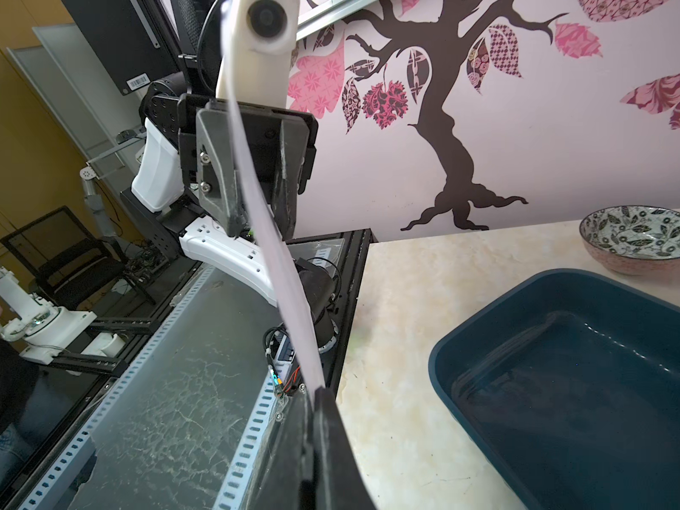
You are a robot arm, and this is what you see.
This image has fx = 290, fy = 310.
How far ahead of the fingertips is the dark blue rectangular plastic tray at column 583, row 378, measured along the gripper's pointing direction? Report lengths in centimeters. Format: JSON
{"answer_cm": 17.0}

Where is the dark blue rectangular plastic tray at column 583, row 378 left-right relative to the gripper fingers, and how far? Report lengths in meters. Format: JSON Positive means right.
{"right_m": 0.308}

